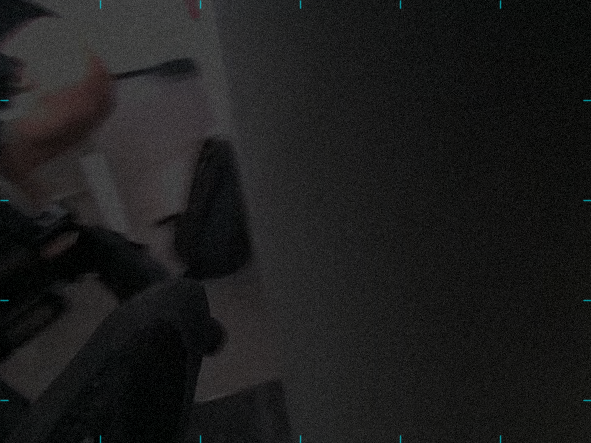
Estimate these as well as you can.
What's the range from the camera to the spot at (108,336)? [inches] 3.2
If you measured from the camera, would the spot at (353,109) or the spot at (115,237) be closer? spot at (353,109)
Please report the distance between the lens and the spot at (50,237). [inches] 8.3
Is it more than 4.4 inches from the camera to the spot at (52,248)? Yes
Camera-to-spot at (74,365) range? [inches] 2.9
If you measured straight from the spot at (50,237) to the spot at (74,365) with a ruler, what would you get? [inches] 6.1
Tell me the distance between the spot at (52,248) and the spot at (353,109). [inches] 7.2
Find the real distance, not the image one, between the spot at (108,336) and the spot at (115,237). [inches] 6.6
